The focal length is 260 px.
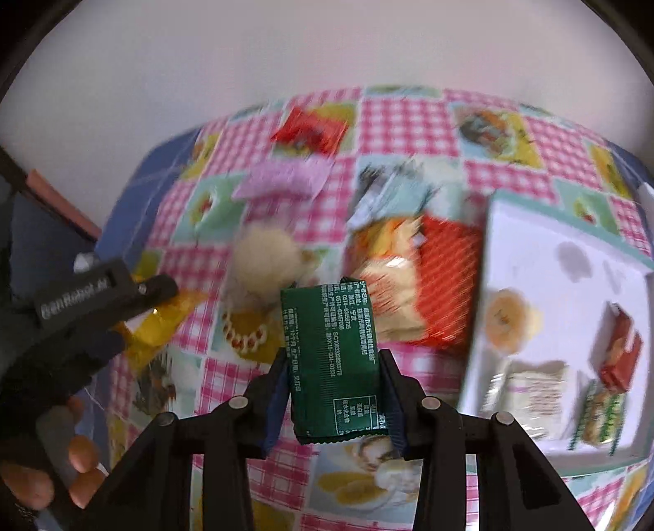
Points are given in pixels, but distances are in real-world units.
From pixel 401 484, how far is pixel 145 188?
1.951 feet

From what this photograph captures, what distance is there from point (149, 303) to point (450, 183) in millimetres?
272

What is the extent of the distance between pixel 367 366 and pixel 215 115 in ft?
1.737

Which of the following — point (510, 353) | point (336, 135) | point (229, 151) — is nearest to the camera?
point (510, 353)

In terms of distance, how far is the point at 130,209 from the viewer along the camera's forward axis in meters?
0.392

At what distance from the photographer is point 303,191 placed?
23.8 centimetres

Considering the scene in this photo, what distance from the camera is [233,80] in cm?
33.9

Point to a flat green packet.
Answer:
[331, 352]

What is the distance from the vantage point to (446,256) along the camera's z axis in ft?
0.620

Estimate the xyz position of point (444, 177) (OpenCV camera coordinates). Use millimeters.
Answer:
(120, -94, 233)

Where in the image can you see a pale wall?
(286, 51)

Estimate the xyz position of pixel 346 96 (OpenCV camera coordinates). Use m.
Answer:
(0.028, -0.257, 0.322)

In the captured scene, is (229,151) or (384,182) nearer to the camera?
(384,182)

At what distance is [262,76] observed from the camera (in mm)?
330

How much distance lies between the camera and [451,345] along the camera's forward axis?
159 mm

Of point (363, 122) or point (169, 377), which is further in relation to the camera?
point (363, 122)

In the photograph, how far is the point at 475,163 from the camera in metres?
0.232

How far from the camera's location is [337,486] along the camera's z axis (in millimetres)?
139

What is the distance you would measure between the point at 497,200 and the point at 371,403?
0.663 feet

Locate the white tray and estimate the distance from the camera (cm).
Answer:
(530,245), 17.8 cm
